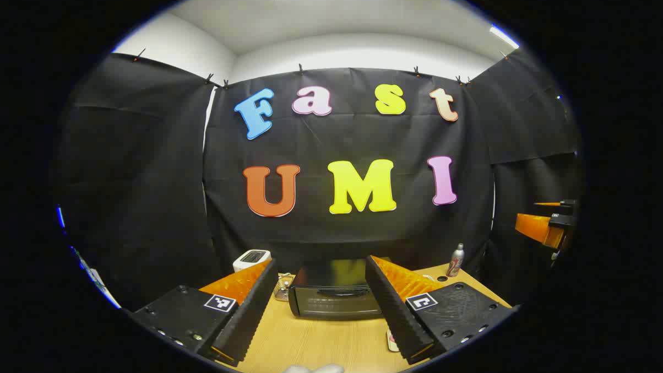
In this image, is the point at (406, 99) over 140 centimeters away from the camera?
No

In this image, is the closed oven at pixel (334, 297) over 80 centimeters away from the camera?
No

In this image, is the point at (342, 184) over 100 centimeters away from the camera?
No

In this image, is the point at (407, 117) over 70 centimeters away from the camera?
Yes

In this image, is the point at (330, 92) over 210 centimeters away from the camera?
No

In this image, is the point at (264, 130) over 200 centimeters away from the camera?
No

